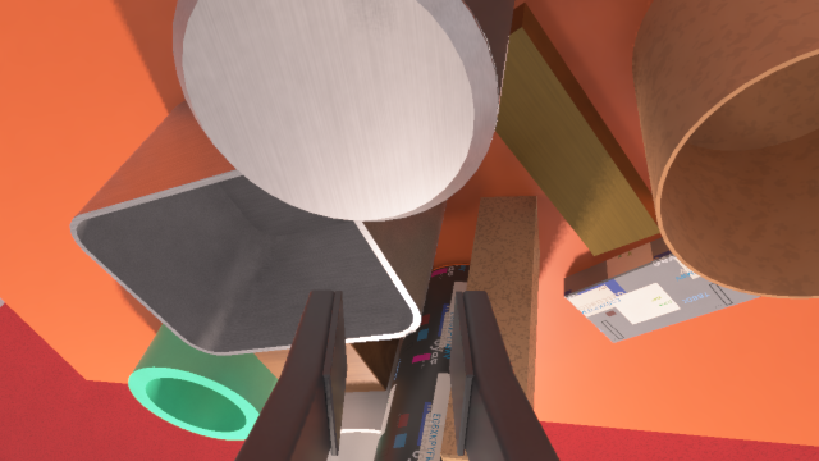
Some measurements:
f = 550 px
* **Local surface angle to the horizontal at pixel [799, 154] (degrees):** 89
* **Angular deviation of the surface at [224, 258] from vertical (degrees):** 0
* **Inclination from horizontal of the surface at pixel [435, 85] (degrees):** 0
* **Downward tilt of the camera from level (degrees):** 44
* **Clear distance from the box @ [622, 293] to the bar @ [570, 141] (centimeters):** 2
